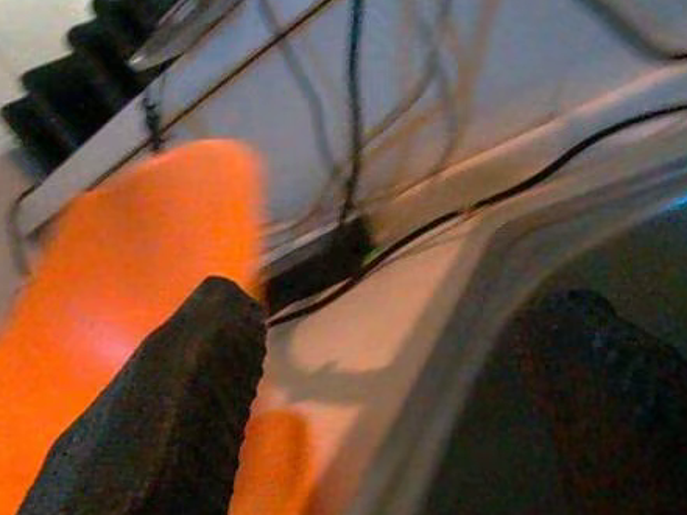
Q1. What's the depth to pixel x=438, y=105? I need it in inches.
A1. 18.1 inches

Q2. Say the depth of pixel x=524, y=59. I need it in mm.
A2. 412 millimetres

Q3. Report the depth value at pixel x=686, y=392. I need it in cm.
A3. 7.0 centimetres

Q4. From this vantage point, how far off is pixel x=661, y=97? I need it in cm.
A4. 38.3 centimetres

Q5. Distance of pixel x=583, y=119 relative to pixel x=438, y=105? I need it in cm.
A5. 10.3 centimetres

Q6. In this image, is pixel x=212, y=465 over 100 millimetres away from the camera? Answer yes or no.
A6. no

